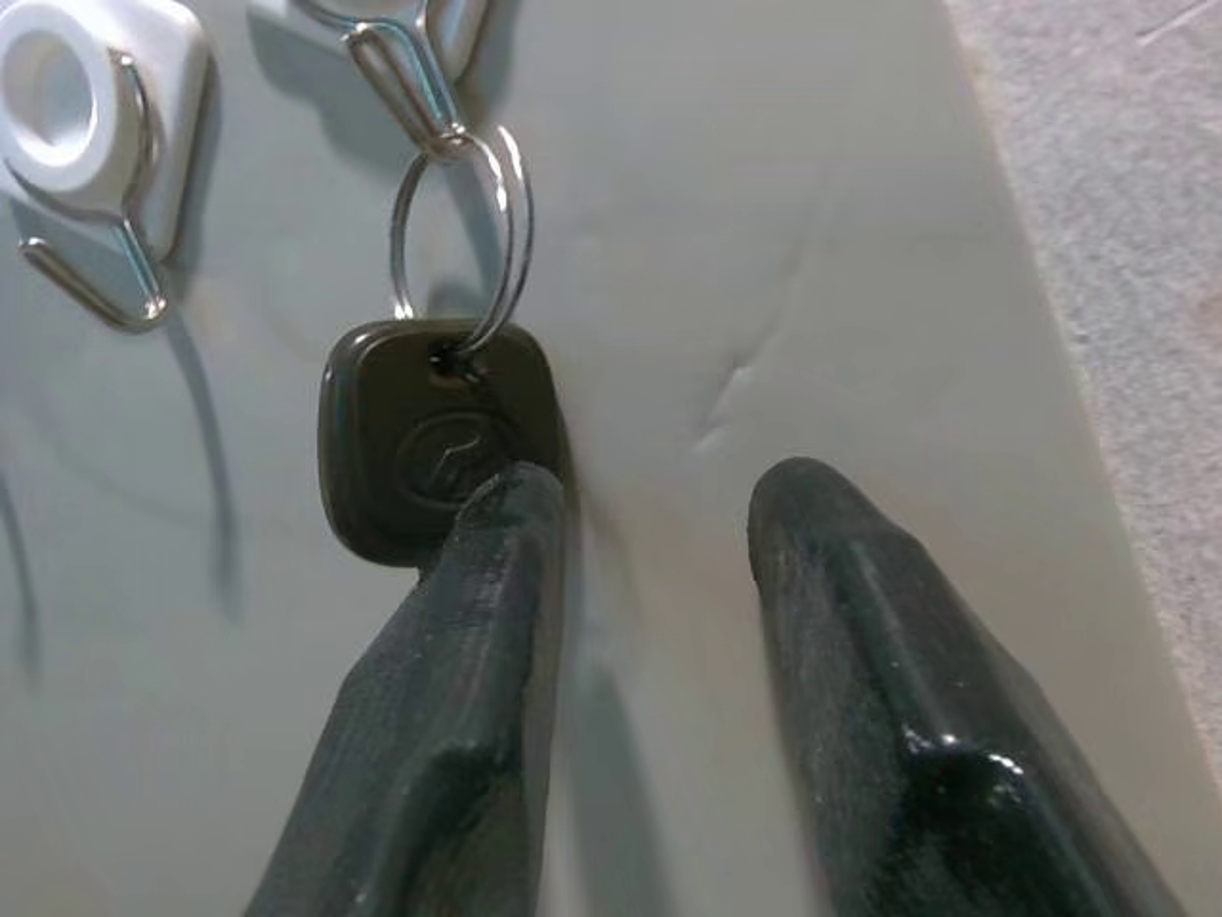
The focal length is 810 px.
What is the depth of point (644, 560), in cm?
12.2
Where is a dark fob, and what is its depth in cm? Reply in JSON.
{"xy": [417, 421], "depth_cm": 10.6}
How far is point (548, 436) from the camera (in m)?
0.120
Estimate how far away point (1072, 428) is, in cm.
10.7
